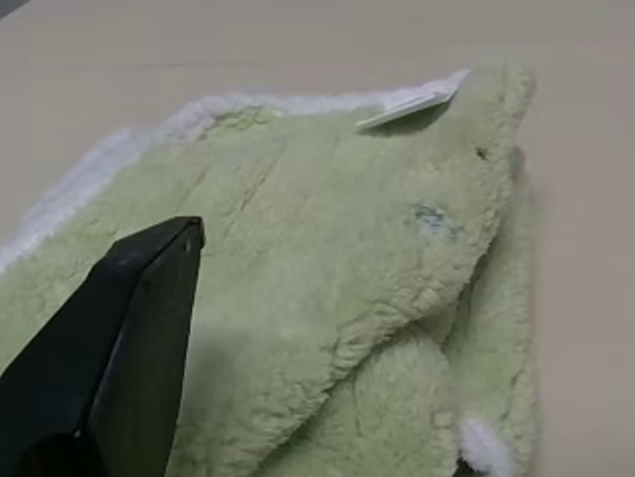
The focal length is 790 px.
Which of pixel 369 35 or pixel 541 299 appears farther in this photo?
pixel 369 35

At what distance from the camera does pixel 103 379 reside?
0.284ft

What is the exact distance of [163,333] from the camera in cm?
10.9

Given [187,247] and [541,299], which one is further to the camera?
[541,299]

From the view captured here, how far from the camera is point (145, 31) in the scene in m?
0.435

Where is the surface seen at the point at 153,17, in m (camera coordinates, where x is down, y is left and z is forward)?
(-0.129, 0.096, 0.455)

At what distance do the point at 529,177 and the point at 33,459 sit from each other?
218 millimetres

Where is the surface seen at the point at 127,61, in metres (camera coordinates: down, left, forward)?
(-0.090, 0.096, 0.397)

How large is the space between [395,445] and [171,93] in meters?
0.249

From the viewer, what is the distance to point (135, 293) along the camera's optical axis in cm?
10.1

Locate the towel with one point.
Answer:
(291, 303)

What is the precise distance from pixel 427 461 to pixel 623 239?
12.1cm

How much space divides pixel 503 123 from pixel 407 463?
92 millimetres

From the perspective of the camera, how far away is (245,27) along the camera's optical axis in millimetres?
428

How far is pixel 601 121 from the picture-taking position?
0.983 feet

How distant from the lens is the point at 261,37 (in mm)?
410

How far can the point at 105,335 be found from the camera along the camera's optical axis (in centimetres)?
9.3
